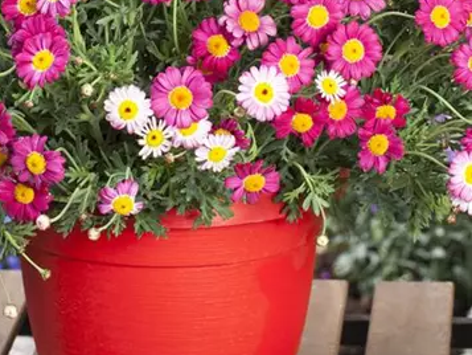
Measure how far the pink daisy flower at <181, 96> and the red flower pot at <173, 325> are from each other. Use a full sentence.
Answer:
In the real scene, the pink daisy flower at <181, 96> and the red flower pot at <173, 325> are separated by 19.8 cm, point to point.
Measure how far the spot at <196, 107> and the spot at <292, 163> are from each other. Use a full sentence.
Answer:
In the real scene, the spot at <196, 107> and the spot at <292, 163> are separated by 11.0 cm, point to point.
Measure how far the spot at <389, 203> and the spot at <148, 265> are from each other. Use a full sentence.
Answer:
In the real scene, the spot at <389, 203> and the spot at <148, 265> are separated by 18.4 cm, point to point.
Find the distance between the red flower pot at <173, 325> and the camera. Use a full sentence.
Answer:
The red flower pot at <173, 325> has a depth from the camera of 168.4 cm.
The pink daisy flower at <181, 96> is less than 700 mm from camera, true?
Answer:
no
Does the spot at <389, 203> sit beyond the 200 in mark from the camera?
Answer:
no
